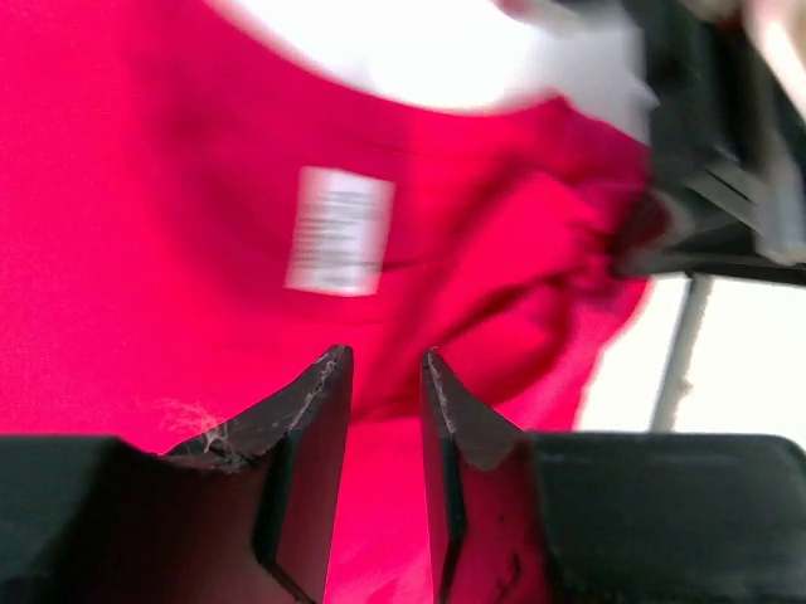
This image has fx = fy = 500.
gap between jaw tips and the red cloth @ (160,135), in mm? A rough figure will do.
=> Roughly 99 millimetres.
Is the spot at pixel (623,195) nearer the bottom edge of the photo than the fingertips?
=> No.
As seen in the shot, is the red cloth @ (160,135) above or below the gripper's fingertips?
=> Above.
